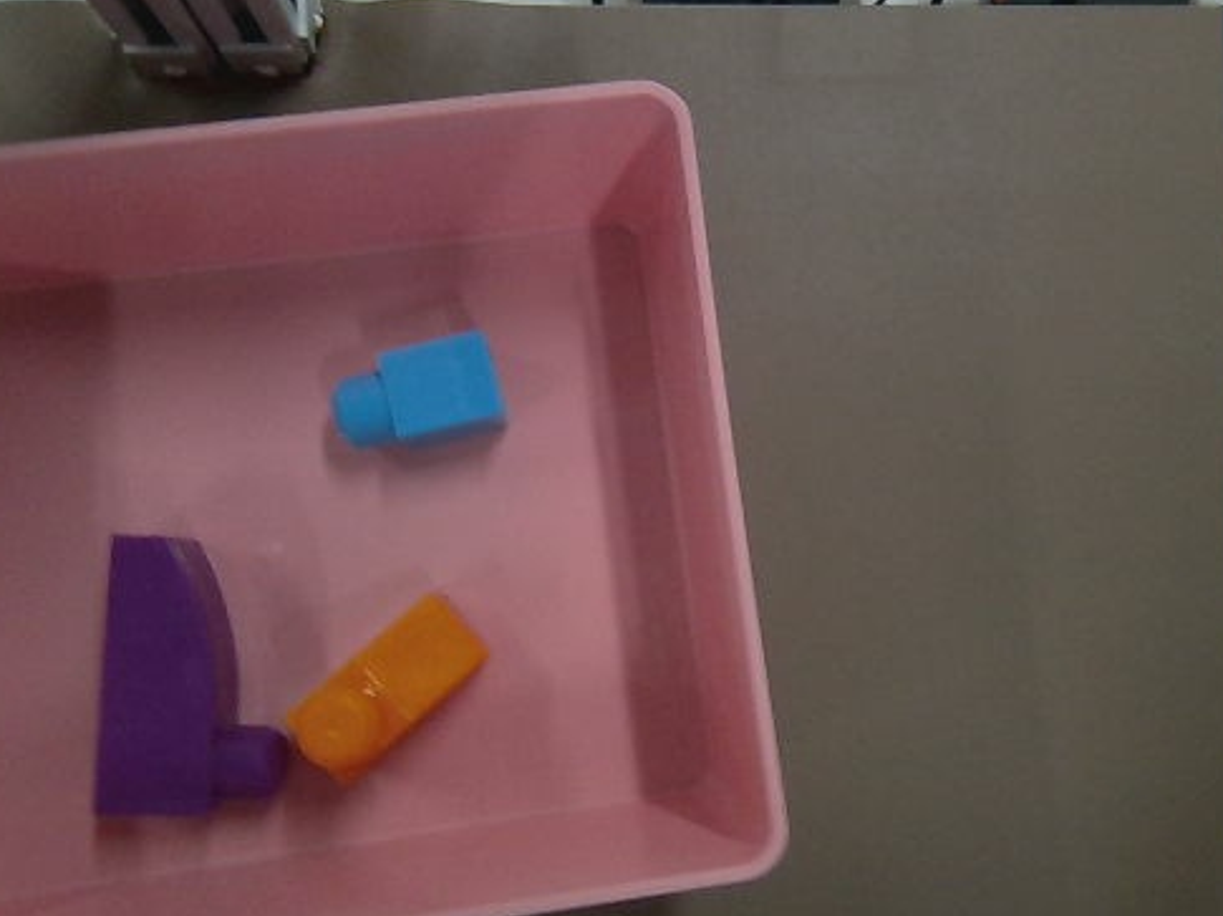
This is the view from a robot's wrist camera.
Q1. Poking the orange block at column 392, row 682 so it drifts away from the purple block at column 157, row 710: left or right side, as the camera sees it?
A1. Left

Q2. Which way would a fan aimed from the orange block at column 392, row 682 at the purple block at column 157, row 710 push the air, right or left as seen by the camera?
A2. Left

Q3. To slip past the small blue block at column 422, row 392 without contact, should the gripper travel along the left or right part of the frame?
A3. Right

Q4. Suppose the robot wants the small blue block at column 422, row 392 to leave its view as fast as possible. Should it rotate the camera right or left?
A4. Right

